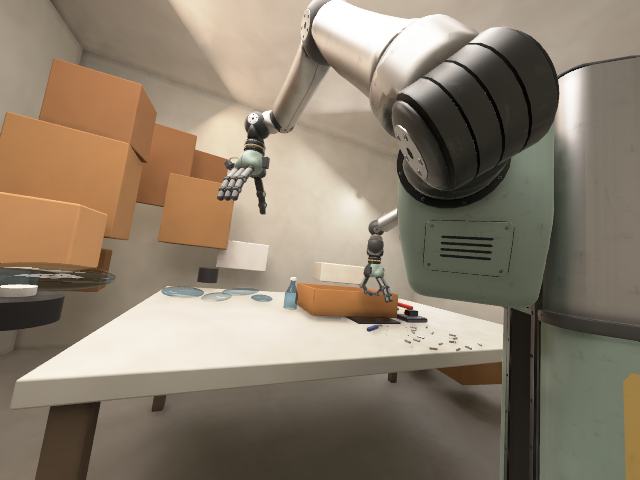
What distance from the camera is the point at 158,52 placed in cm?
211.6

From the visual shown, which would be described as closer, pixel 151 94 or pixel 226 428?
pixel 226 428

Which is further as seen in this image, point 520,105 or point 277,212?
point 277,212

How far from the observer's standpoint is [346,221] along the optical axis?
317.7 centimetres

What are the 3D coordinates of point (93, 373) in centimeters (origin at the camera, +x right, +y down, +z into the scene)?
(-41.7, 24.6, 43.0)

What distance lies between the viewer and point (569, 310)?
0.949 feet

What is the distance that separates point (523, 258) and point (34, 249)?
1.460 metres

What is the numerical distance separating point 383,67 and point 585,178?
0.963 ft

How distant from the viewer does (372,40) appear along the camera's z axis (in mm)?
273

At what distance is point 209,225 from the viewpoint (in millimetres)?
2017

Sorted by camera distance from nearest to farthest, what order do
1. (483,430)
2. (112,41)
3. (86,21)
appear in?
(483,430) < (86,21) < (112,41)

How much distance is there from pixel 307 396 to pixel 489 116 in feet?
6.458

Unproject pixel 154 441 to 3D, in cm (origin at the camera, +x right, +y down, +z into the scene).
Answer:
(-82.5, 100.4, 116.3)

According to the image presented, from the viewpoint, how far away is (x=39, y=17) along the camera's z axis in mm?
1689

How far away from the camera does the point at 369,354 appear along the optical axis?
67.8 centimetres

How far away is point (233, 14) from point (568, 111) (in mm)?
2248

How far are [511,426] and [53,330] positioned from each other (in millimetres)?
3091

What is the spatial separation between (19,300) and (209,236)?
1520mm

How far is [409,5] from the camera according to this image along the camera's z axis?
1.528 meters

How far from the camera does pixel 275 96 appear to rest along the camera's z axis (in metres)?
2.523

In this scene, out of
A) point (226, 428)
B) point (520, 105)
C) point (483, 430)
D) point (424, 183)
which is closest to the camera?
point (520, 105)

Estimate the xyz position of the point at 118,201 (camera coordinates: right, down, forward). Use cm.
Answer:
(-112.8, -21.5, 130.7)
